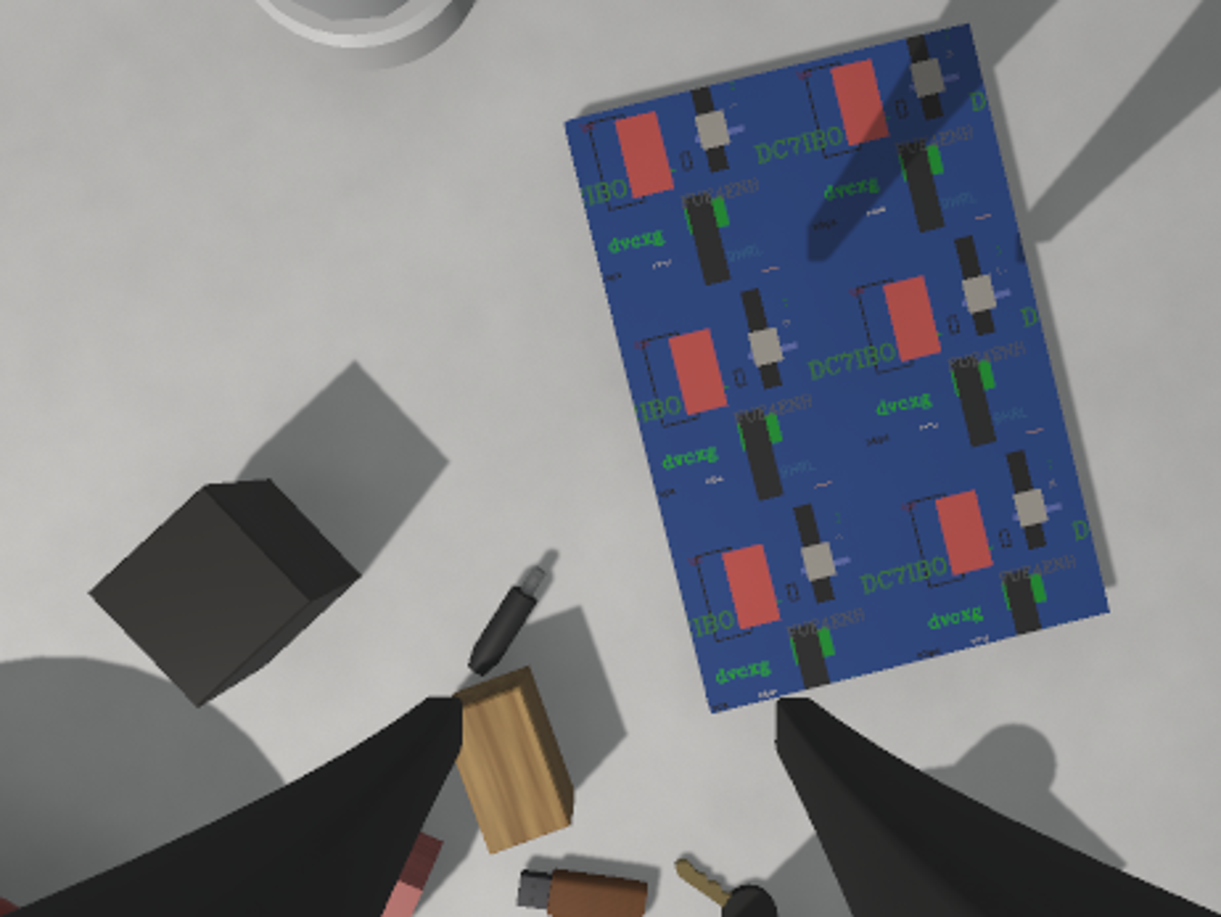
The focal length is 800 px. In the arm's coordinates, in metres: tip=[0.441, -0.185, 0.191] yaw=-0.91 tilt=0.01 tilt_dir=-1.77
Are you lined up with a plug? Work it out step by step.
Plug: at (506, 624)
Going straight down, the gripper lands at: (616, 592)
Error right in the picture ≈ -0.042 m
Error up in the picture ≈ -0.009 m
Picture right, in the arm's axes = (cos(yaw), sin(yaw)) = (cos(-0.91), sin(-0.91)) = (0.614, -0.790)
Picture up, in the arm's axes = (-sin(yaw), cos(yaw)) = (0.790, 0.614)
Move = error right · picture right + error up · picture up = -0.042 · (0.614, -0.790) + (-0.009) · (0.790, 0.614) = (-0.033, 0.028) m
Target = tip + move = (0.441, -0.185) + (-0.033, 0.028) = (0.408, -0.157) m
Distance to move = √((-0.033)² + 0.028²) = 0.043 m
Lined up (within 0.02 m)? 0.043 ≥ 0.02, so no
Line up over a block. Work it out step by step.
Block: at (514, 762)
Going straight down, the gripper lands at: (616, 592)
Error right in the picture ≈ -0.036 m
Error up in the picture ≈ -0.054 m
Picture right, in the arm's axes = (cos(yaw), sin(yaw)) = (cos(-0.91), sin(-0.91)) = (0.614, -0.790)
Picture up, in the arm's axes = (-sin(yaw), cos(yaw)) = (0.790, 0.614)
Move = error right · picture right + error up · picture up = -0.036 · (0.614, -0.790) + (-0.054) · (0.790, 0.614) = (-0.065, -0.005) m
Target = tip + move = (0.441, -0.185) + (-0.065, -0.005) = (0.376, -0.190) m
Distance to move = √((-0.065)² + (-0.005)²) = 0.065 m
Lined up before the move (within 0.02 m)? 0.065 ≥ 0.02, so no
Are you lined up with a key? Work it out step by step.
Key: at (736, 905)
Going straight down, the gripper lands at: (616, 592)
Error right in the picture ≈ 0.046 m
Error up in the picture ≈ -0.120 m
Picture right, in the arm's axes = (cos(yaw), sin(yaw)) = (cos(-0.91), sin(-0.91)) = (0.614, -0.790)
Picture up, in the arm's axes = (-sin(yaw), cos(yaw)) = (0.790, 0.614)
Move = error right · picture right + error up · picture up = 0.046 · (0.614, -0.790) + (-0.120) · (0.790, 0.614) = (-0.067, -0.110) m
Target = tip + move = (0.441, -0.185) + (-0.067, -0.110) = (0.374, -0.295) m
Distance to move = √((-0.067)² + (-0.110)²) = 0.129 m
Lined up (within 0.02 m)? 0.129 ≥ 0.02, so no
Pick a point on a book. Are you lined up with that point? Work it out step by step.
Book: at (839, 366)
Going straight down, the gripper lands at: (616, 592)
Error right in the picture ≈ 0.083 m
Error up in the picture ≈ 0.087 m
Picture right, in the arm's axes = (cos(yaw), sin(yaw)) = (cos(-0.91), sin(-0.91)) = (0.614, -0.790)
Picture up, in the arm's axes = (-sin(yaw), cos(yaw)) = (0.790, 0.614)
Move = error right · picture right + error up · picture up = 0.083 · (0.614, -0.790) + 0.087 · (0.790, 0.614) = (0.120, -0.012) m
Target = tip + move = (0.441, -0.185) + (0.120, -0.012) = (0.561, -0.197) m
Distance to move = √(0.120² + (-0.012)²) = 0.121 m
Lined up (within 0.02 m)? 0.121 ≥ 0.02, so no
